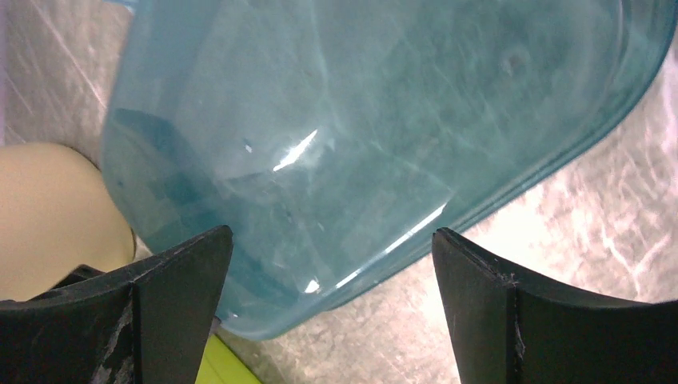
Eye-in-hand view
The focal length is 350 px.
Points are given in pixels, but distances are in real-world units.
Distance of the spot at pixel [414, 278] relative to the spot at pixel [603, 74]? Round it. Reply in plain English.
Close to 0.18m.
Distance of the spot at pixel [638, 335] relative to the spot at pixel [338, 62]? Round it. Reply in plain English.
Close to 0.22m.
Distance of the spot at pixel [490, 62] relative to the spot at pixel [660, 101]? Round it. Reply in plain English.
Close to 0.08m.
